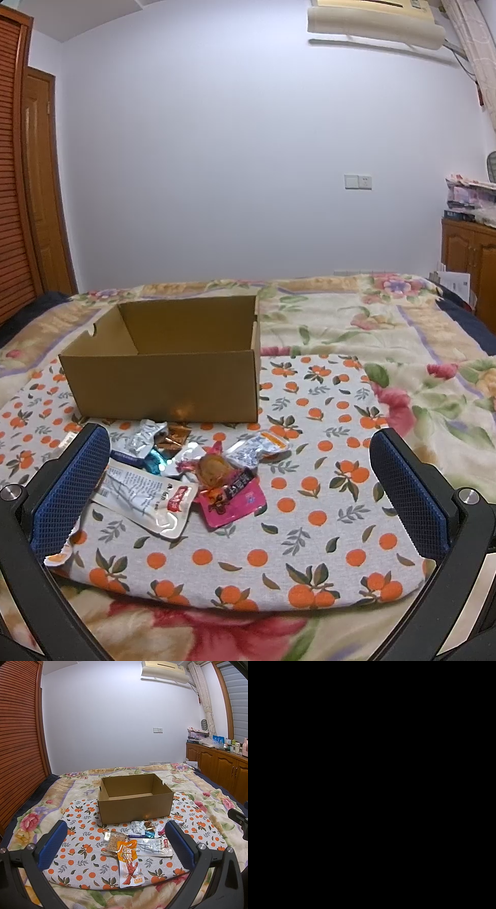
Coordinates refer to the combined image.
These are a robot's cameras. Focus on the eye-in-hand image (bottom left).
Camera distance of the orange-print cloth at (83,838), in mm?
around 405 millimetres
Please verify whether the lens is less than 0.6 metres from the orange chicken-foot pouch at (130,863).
yes
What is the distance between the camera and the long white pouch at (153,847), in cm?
around 34.1 centimetres
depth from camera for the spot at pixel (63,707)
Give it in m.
around 1.464 metres
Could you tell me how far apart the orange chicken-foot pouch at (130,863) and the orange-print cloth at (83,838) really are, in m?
around 0.212 metres
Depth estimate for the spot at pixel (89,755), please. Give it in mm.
around 1896 millimetres
